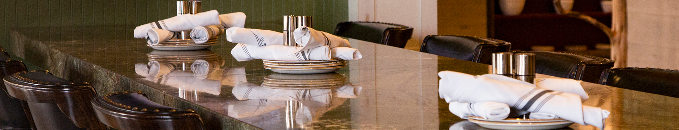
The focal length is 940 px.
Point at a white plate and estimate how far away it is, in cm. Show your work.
Position in the image: (517, 120)
Opposite edges: (469, 118), (567, 120)
Size in the image = sqrt((567 - 469)^2 + (120 - 118)^2) = 98 px
Physical size: about 14.6 cm
Depth = focal length * physical size / size in the image = 940 * 14.6 / 98 = 140.0 cm
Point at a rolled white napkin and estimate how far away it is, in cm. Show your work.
Position in the image: (279, 53)
Opposite edges: (231, 52), (330, 54)
Size in the image = sqrt((330 - 231)^2 + (54 - 52)^2) = 99 px
Physical size: about 21.5 cm
Depth = focal length * physical size / size in the image = 940 * 21.5 / 99 = 204.1 cm
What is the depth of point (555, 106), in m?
1.414
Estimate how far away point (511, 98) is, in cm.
142.9
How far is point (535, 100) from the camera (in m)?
1.432
